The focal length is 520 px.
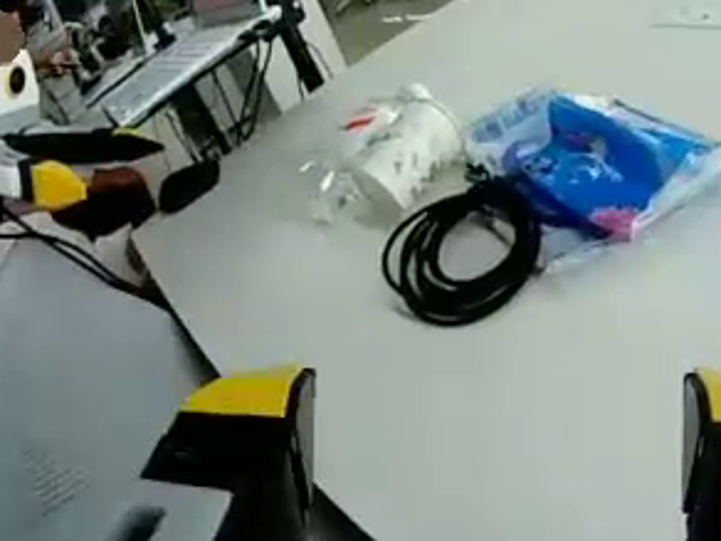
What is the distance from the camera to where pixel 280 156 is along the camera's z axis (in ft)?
2.083

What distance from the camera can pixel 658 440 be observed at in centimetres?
20.9

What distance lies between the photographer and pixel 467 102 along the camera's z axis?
0.529 m

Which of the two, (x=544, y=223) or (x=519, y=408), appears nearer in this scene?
(x=519, y=408)

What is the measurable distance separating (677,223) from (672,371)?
0.368 ft

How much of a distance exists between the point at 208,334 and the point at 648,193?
1.165 feet

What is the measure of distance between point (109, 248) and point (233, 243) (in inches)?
18.66

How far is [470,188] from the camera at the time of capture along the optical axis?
379 millimetres

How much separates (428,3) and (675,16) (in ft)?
11.805

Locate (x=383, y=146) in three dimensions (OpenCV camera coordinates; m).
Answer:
(0.018, -0.098, 0.409)

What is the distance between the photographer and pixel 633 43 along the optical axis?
47.3 centimetres

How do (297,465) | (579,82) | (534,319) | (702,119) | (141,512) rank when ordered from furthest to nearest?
(579,82)
(702,119)
(534,319)
(297,465)
(141,512)

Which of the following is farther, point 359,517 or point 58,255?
point 58,255

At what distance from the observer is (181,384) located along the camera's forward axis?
15.64 inches

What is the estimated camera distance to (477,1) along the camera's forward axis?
2.604 ft

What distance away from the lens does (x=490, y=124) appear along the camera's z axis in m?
0.441

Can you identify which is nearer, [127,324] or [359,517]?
[359,517]

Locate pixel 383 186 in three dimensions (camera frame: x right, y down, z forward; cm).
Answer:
(1.8, -6.5, 40.1)

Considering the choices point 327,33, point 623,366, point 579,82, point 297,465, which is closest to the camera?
point 297,465

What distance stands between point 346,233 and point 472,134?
5.65 inches

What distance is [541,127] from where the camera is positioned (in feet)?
1.378

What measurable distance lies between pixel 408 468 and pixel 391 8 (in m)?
4.376

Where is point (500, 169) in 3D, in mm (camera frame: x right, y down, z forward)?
(111, -80, 400)
